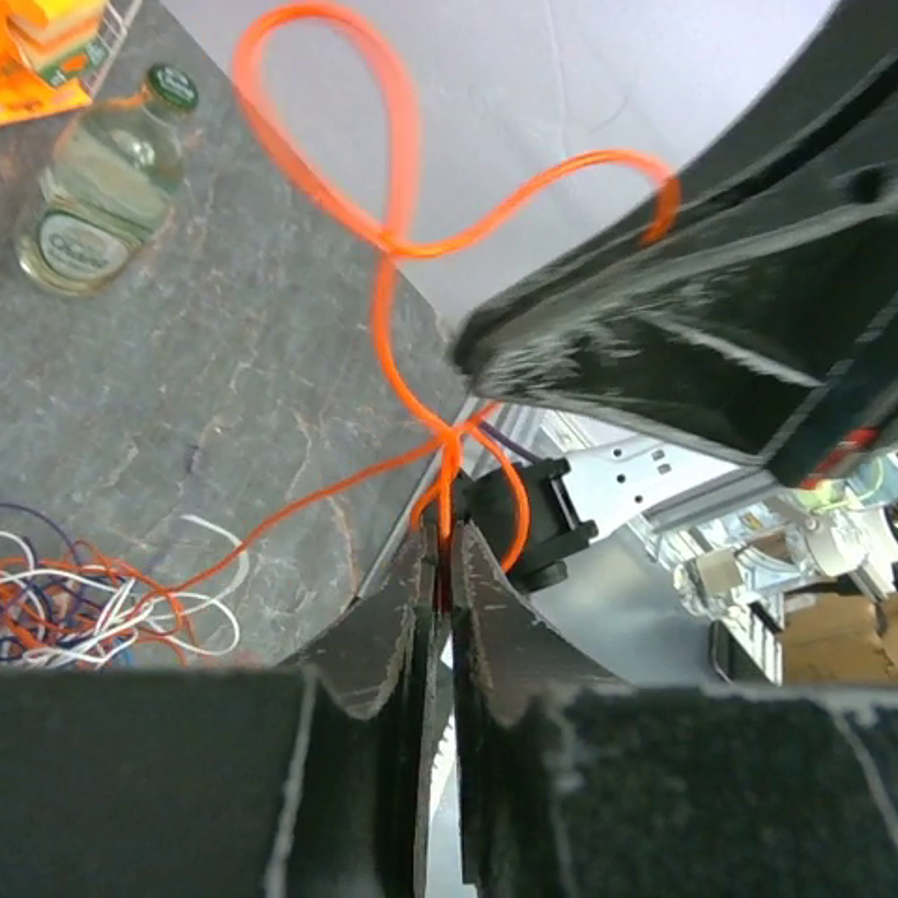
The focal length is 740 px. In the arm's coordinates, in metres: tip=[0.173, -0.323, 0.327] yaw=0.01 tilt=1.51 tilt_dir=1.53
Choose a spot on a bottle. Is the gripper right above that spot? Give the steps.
Bottle: at (111, 182)
Spot straight below the gripper: (3, 785)
Offset right in the image ≈ -0.068 m (measured in the arm's xy plane; from this camera angle, the point appears right of the landing spot)
Offset up in the image ≈ 0.276 m
Image right, in the arm's axes = (cos(yaw), sin(yaw)) = (cos(0.01), sin(0.01)) = (1.000, 0.010)
Image up, in the arm's axes = (-sin(yaw), cos(yaw)) = (-0.010, 1.000)
Move = offset right * image right + offset up * image up = -0.068 * (1.000, 0.010) + 0.276 * (-0.010, 1.000) = (-0.071, 0.275) m
Goal = tip + move = (0.173, -0.323) + (-0.071, 0.275) = (0.102, -0.048) m
Length of the move = sqrt((-0.071)^2 + 0.275^2) = 0.284 m
Lined up (within 0.02 m)? 0.284 >= 0.02, so no
